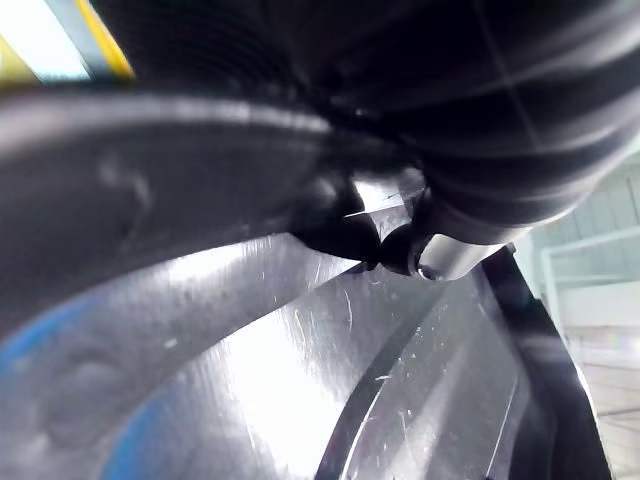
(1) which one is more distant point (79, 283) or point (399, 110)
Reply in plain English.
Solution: Measured from the camera, the farther of point (79, 283) and point (399, 110) is point (79, 283).
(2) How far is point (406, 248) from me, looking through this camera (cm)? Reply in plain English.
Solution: Seen from the camera, point (406, 248) lies at a depth of 7.6 cm.
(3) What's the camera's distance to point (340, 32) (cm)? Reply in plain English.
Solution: Measured from the camera, point (340, 32) is 3.5 cm away.
